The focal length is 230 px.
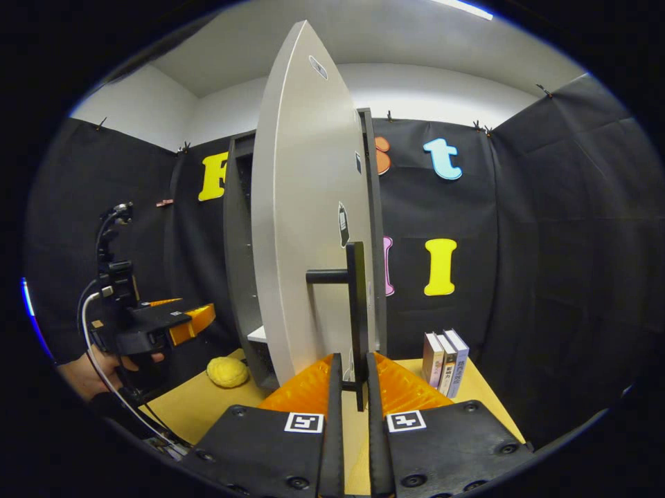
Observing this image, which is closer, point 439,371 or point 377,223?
point 377,223

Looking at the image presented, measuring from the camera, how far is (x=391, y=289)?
1045 millimetres

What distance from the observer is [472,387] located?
51.5 centimetres

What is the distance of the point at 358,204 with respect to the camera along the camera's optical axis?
1.112 feet

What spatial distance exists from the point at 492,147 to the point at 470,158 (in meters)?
0.200

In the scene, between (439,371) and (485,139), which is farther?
(485,139)

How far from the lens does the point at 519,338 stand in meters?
0.722

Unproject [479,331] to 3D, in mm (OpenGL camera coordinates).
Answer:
(820, -532, -982)

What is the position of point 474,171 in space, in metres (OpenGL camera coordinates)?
(0.765, 0.494, -0.969)

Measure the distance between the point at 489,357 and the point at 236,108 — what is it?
229.0cm

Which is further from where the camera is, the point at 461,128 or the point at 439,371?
the point at 461,128

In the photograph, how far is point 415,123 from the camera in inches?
39.55

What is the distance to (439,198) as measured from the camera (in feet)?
3.281

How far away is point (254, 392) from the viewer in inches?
24.67

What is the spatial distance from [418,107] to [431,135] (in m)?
0.269

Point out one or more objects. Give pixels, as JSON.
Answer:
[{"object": "cabinet door", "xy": [300, 227]}]

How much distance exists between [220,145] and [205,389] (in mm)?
1304

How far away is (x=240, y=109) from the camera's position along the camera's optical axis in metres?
1.033
